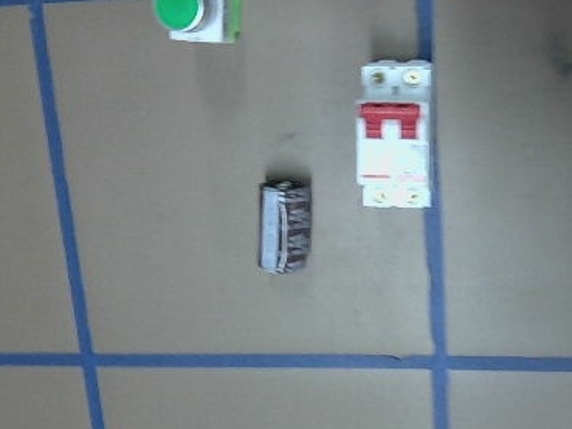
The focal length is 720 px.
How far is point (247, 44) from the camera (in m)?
0.42
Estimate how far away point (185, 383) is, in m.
0.48
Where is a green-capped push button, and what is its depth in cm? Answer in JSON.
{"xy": [177, 3], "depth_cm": 36.2}
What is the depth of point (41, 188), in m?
0.46
